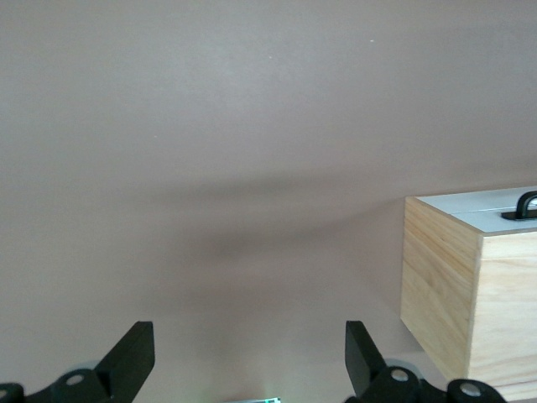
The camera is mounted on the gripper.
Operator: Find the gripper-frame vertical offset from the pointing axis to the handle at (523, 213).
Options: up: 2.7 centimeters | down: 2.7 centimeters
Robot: up: 2.7 centimeters
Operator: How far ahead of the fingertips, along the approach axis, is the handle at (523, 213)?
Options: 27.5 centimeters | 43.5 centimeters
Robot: 27.5 centimeters
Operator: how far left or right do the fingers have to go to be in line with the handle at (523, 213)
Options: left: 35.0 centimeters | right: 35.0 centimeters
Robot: right: 35.0 centimeters
